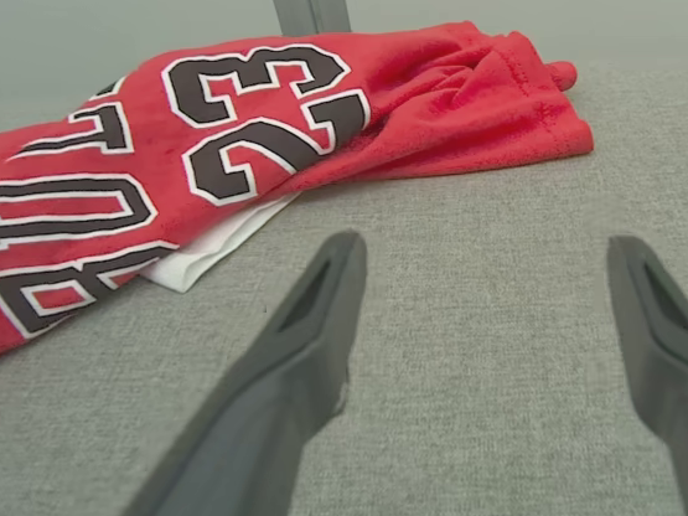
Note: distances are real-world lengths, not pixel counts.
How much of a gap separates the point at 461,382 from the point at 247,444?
0.421ft

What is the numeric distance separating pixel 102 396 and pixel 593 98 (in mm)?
264

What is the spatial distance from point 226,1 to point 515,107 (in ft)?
1.60

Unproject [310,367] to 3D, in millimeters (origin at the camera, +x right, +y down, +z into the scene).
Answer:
(-4, 14, 84)

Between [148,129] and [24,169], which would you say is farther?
[148,129]

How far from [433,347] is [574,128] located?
0.428ft

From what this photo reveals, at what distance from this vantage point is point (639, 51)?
622mm

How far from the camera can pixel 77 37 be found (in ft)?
2.38

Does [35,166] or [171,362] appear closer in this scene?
[171,362]

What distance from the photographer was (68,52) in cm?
73.9

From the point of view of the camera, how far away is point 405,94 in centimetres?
28.7

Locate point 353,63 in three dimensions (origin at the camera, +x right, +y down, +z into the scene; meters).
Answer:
(0.004, -0.093, 0.291)

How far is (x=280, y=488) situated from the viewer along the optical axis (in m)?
0.08

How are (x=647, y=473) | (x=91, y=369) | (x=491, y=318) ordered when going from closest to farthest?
(x=647, y=473) → (x=491, y=318) → (x=91, y=369)

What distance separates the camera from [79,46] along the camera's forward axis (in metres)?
0.73

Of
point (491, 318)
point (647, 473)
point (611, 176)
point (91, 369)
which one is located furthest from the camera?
point (611, 176)

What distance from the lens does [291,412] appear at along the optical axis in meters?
0.08

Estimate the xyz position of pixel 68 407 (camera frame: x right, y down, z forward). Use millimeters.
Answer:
(-86, 47, 217)

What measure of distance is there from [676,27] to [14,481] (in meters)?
0.68

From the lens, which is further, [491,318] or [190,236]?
[190,236]

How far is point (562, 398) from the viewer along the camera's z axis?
0.588 feet

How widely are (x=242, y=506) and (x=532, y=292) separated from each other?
0.529ft

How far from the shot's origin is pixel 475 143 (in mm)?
275
